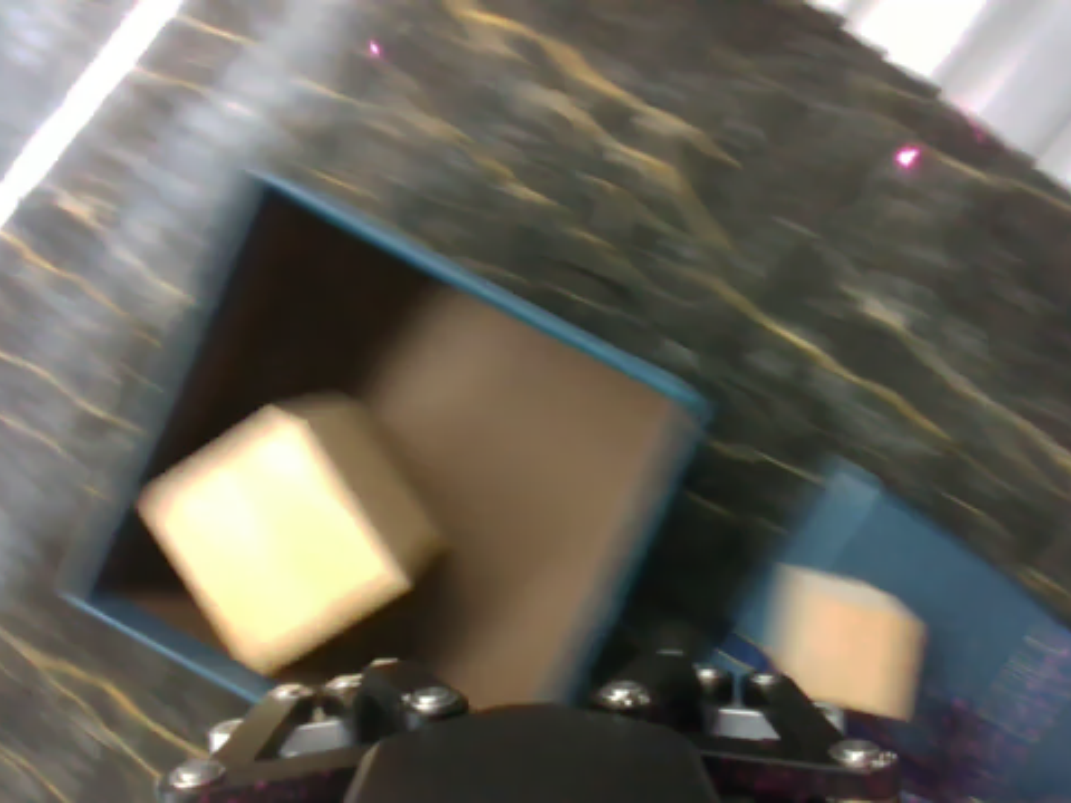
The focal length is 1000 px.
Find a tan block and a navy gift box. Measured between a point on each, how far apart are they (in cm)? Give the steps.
Tan block: pixel (284, 516), depth ≈ 31.4 cm
Navy gift box: pixel (324, 279), depth ≈ 36.6 cm
Gap across the image ≈ 7.9 cm
Depth gap = 36.6 − 31.4 = 5.2 cm
Total distance = √(gap across the image² + depth gap²) = √(7.9² + 5.2²) = 9.5 cm
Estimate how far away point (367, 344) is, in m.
0.367
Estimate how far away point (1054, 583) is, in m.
0.353
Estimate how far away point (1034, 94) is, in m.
0.345
